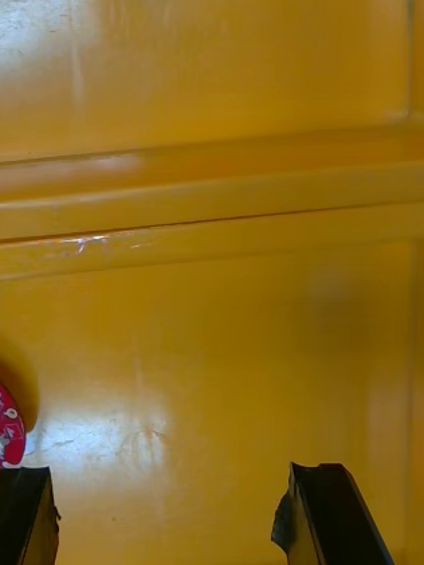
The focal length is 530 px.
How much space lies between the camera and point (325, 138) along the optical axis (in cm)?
23.7

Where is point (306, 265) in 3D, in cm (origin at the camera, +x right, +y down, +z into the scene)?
(4.8, -0.9, 27.3)

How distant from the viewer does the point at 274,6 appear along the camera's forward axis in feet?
0.739

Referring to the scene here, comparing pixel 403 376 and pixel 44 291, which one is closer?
pixel 44 291

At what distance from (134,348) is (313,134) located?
142mm

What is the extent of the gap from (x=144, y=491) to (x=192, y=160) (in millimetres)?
206

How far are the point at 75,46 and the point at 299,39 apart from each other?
0.101m

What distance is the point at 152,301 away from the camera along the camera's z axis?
0.902 feet

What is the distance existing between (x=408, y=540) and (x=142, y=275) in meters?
0.237

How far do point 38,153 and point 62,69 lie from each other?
0.041m

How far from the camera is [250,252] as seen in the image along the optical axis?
0.201 meters

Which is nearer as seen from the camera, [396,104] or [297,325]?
[396,104]

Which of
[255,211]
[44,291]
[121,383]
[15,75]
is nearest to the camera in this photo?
[255,211]

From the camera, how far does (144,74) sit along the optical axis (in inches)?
9.15

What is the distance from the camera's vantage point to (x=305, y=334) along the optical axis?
11.36 inches

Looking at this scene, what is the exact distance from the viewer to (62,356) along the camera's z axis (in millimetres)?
283

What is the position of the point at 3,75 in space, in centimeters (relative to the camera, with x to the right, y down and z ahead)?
(-9.5, -9.4, 22.8)

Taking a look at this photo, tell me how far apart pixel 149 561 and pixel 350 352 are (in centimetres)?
18.5

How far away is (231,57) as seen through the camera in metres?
0.232

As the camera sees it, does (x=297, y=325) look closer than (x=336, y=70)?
No

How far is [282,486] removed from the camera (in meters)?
0.328

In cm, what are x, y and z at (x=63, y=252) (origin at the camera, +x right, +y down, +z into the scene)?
(-5.6, -1.1, 19.6)

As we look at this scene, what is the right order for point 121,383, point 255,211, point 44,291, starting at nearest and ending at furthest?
point 255,211
point 44,291
point 121,383
